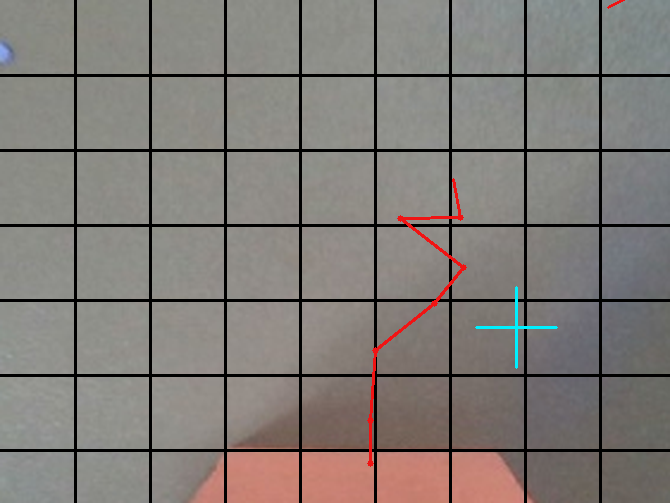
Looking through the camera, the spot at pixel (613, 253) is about 20 centimeters away.
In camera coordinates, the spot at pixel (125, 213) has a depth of 20 centimeters.
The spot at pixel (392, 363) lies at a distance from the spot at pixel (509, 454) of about 3 centimeters.
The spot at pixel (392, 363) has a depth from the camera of 20 centimeters.
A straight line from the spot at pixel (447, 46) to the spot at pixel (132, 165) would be 7 centimeters long.
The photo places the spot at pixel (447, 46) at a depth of 20 centimeters.
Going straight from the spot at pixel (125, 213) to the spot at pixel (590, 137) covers 10 centimeters.
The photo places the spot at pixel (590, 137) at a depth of 20 centimeters.
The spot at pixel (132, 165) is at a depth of 20 centimeters.
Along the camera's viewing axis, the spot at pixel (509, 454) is 20 centimeters out.
